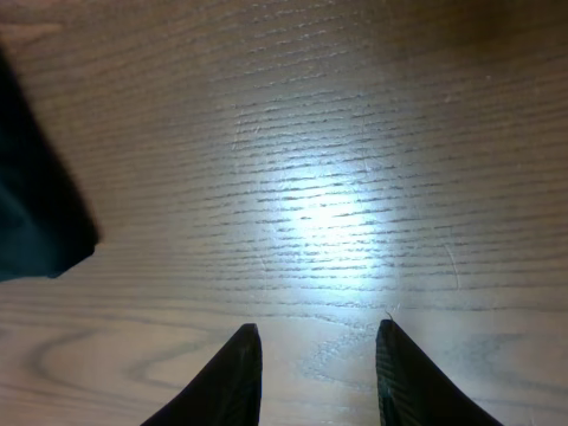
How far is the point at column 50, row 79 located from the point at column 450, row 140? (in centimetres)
18.3 cm
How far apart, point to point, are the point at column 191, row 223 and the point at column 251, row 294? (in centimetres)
5.3 cm
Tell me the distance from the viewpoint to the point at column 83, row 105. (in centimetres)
18.9 cm
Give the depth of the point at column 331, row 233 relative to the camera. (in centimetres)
18.7 cm
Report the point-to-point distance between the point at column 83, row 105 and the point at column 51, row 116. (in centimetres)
2.1 cm
